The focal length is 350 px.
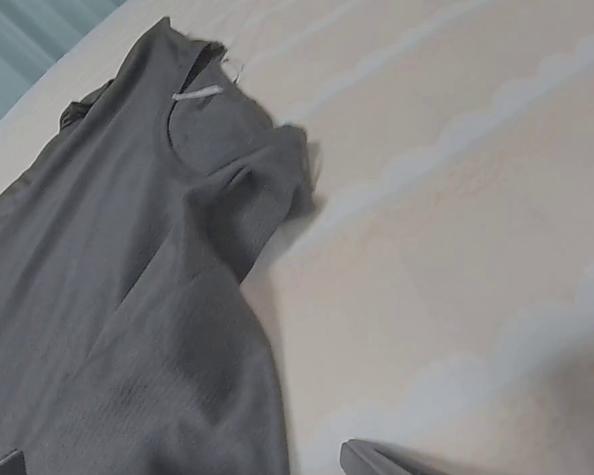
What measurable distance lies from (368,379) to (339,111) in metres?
0.128

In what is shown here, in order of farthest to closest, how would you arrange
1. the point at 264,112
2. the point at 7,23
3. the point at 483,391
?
the point at 7,23 > the point at 264,112 > the point at 483,391

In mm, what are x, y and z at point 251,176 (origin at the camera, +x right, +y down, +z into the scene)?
(-19, -27, 155)

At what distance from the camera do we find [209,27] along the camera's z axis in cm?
33.8

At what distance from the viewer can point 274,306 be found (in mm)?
130

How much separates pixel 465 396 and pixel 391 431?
0.022 m

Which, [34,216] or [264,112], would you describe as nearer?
[264,112]

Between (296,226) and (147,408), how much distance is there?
0.303 ft

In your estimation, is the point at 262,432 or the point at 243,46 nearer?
the point at 262,432

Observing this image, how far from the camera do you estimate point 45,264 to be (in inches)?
8.24

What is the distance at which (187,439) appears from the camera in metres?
0.101

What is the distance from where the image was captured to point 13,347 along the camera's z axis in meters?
0.172

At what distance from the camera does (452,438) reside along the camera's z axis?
0.085 metres

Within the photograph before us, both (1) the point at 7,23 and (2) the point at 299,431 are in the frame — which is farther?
(1) the point at 7,23

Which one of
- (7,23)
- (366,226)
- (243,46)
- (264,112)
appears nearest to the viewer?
(366,226)

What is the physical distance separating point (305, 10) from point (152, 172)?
0.598ft

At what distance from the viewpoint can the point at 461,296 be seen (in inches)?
4.17

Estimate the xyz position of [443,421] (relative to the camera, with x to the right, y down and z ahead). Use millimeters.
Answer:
(42, 47, 88)

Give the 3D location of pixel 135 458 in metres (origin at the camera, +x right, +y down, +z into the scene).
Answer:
(-0.052, 0.078, 0.098)

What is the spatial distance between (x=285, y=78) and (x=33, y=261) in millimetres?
232

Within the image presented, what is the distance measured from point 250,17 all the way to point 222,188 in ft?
0.780

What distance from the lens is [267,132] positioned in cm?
17.8

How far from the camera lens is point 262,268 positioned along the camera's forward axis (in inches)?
5.54
